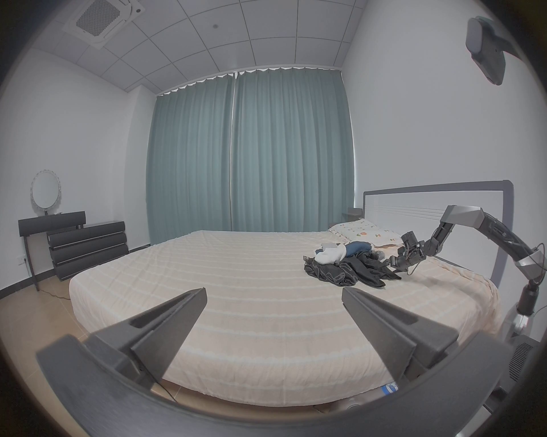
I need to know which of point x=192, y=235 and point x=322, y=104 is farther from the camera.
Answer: point x=322, y=104
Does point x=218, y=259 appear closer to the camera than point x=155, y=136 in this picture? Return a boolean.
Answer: true
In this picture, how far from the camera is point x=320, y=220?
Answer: about 1.95 meters
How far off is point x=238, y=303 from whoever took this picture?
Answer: about 0.46 meters
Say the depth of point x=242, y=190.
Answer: about 1.97 meters
